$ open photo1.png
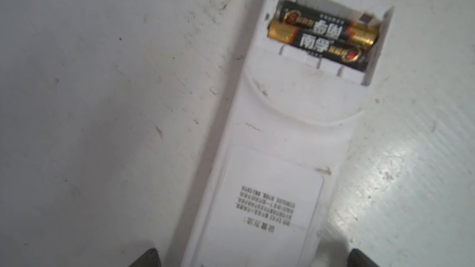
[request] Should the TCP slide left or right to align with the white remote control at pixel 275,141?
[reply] right
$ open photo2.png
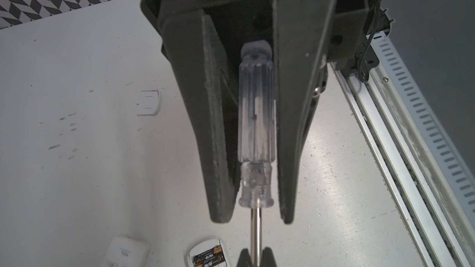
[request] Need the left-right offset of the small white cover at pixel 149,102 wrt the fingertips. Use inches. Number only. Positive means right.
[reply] -7.3
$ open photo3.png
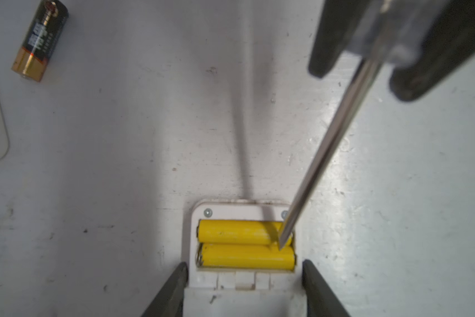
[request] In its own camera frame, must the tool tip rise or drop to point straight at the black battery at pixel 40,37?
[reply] up
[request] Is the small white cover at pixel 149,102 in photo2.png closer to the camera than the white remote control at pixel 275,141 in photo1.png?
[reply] no
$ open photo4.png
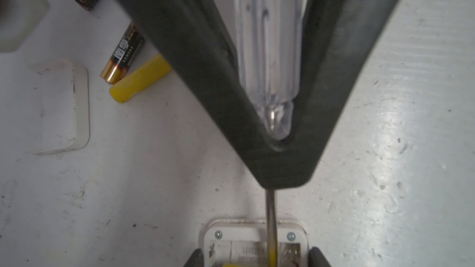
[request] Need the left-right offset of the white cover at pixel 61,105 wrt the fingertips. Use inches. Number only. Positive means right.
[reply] -4.9
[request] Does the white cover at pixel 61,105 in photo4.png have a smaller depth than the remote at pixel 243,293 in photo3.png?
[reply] no
